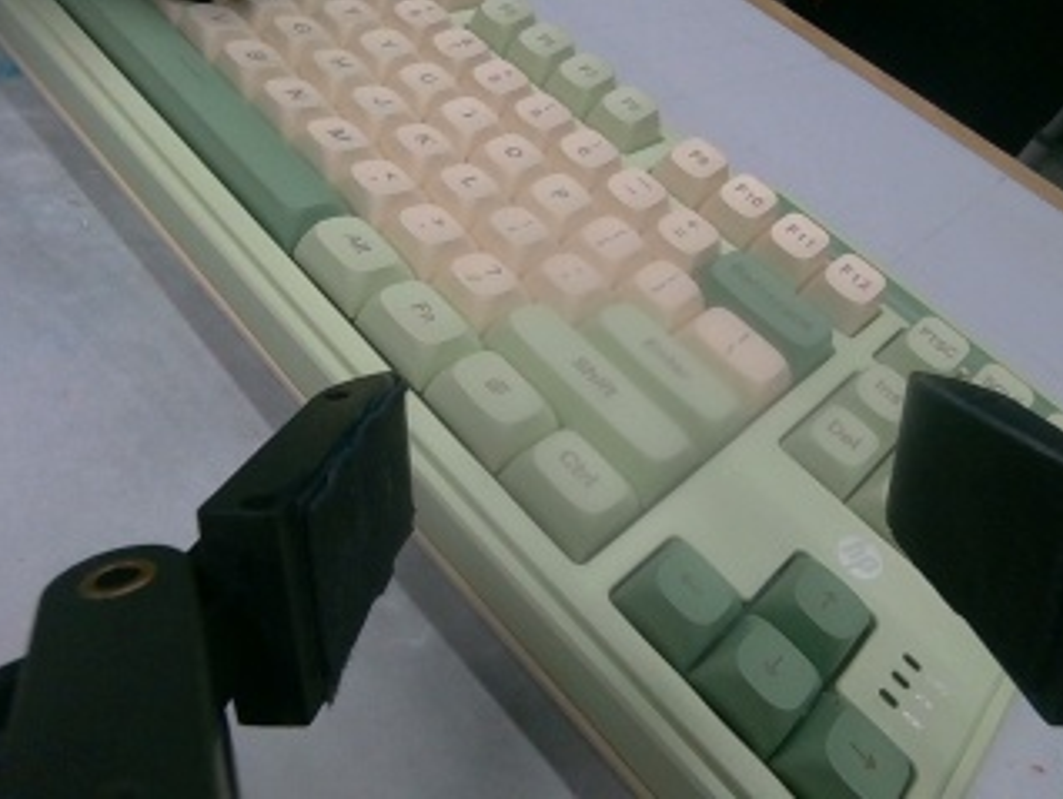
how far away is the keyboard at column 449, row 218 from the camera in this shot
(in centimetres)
17.0
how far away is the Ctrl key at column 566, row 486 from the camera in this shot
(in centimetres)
13.3
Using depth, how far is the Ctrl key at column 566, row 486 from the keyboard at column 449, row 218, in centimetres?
7.5
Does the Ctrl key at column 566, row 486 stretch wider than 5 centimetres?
no
